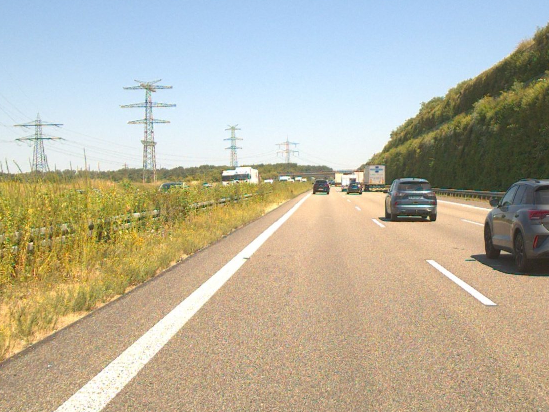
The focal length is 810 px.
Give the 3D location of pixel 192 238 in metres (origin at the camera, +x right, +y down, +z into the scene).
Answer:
(-1.82, 0.70, 18.27)

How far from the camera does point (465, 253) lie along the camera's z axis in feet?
56.6

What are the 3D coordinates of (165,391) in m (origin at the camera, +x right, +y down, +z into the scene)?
(-0.79, 1.29, 6.03)

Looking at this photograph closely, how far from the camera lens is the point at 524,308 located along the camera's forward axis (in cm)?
978

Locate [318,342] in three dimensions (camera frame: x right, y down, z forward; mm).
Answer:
(424, 1249, 7796)

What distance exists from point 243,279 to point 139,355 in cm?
554

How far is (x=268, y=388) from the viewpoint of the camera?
6.10 meters

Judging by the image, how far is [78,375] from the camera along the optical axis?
6.62m

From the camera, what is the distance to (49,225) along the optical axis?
12201 mm

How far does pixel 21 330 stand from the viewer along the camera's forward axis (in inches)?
314

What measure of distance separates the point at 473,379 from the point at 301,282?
625 cm

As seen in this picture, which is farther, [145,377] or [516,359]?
[516,359]

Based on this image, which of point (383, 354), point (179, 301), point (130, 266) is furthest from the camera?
point (130, 266)

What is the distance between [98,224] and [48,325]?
6.36 metres

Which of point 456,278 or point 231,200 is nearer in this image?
point 456,278

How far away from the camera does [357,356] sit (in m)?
7.15

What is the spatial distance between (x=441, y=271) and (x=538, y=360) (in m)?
6.85

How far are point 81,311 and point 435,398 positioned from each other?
528 centimetres

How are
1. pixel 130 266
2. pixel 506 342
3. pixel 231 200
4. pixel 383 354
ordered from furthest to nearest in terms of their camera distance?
pixel 231 200
pixel 130 266
pixel 506 342
pixel 383 354

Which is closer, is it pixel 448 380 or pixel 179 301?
pixel 448 380

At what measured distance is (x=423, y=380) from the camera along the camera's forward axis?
6.24 metres

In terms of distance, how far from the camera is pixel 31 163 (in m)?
13.8

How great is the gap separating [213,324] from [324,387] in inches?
117
